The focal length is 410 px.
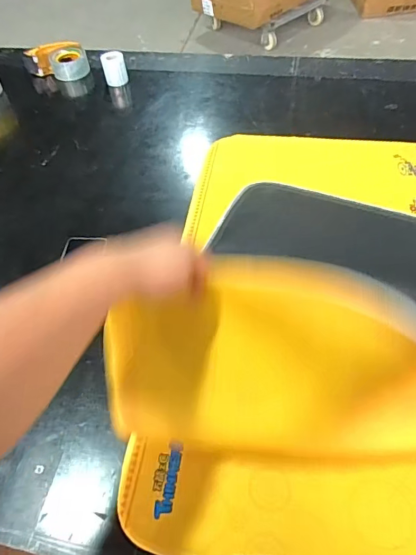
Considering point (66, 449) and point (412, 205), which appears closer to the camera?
point (66, 449)

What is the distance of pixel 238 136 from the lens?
0.917 metres

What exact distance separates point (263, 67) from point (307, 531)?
1097 millimetres

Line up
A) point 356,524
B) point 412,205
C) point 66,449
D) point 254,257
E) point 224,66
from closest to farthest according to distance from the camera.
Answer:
point 254,257 < point 356,524 < point 66,449 < point 412,205 < point 224,66

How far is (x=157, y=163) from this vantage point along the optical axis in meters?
0.899

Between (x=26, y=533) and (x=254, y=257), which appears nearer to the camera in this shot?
(x=254, y=257)

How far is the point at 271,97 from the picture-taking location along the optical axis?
3.436 ft

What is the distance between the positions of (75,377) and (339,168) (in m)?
0.644

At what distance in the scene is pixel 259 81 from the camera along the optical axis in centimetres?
109.6

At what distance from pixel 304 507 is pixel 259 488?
0.057 meters

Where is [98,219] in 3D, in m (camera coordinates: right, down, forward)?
(-0.221, -0.116, 0.826)

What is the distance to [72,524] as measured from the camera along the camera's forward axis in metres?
0.518

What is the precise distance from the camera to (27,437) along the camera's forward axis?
569 millimetres

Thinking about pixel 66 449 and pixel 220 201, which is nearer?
pixel 66 449

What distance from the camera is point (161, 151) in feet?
3.041

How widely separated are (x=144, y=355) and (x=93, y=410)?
153mm

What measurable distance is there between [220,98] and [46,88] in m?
0.536

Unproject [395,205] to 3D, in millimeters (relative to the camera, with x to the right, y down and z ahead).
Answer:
(359, -139, 789)

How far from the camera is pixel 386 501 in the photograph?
488 millimetres

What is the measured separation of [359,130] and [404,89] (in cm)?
18.2

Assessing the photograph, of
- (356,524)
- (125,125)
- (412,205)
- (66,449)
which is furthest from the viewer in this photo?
(125,125)

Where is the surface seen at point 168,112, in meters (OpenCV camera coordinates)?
(-0.101, -0.415, 1.034)

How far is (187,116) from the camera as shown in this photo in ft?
3.341
